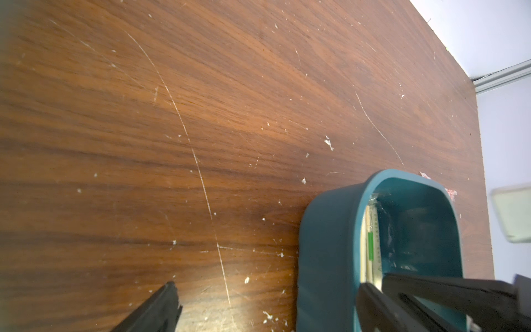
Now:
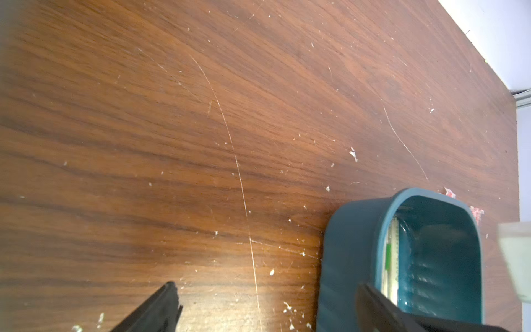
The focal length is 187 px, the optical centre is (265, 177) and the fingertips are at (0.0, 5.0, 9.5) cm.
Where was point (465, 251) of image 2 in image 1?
[443, 234]
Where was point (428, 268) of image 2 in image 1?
[409, 255]
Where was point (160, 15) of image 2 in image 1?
out of view
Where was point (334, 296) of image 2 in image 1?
[311, 297]
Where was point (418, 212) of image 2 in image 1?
[396, 197]
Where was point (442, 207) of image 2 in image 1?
[418, 189]
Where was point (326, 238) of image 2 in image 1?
[301, 233]
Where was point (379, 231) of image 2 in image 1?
[354, 218]
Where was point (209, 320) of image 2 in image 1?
out of view
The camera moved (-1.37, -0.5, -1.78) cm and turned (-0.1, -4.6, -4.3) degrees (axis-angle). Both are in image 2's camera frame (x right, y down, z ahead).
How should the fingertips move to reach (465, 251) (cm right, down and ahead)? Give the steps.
In image 1: (443, 234)
Lens distortion: small
Corrected for the turn = (443, 234) rotated by (0.1, 4.6, 4.3) degrees = (469, 253)
Shift in x = 469 - 465 = 4 px, too small to triangulate
Depth ≈ 18.7 cm
Right of the camera ≈ 20.1 cm
Down from the camera ≈ 6.8 cm
Offset = (right, down, depth) - fingertips = (20.1, 6.8, 18.7) - (0.0, 5.0, 9.5) = (20.1, 1.8, 9.2) cm
Is that point where the fingertips would close? no
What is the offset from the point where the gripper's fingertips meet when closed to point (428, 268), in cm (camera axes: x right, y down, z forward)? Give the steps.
In image 1: (409, 255)
Lens distortion: small
Corrected for the turn = (409, 255) rotated by (0.1, 4.6, 4.3) degrees = (428, 272)
Shift in y = 272 - 268 = 4 px, too small to triangulate
Depth ≈ 20.7 cm
Right of the camera ≈ 18.1 cm
Down from the camera ≈ 9.3 cm
Offset = (right, down, depth) - fingertips = (18.1, 9.3, 20.7) - (0.0, 5.0, 9.5) = (18.1, 4.3, 11.2) cm
Is that point where the fingertips would close? no
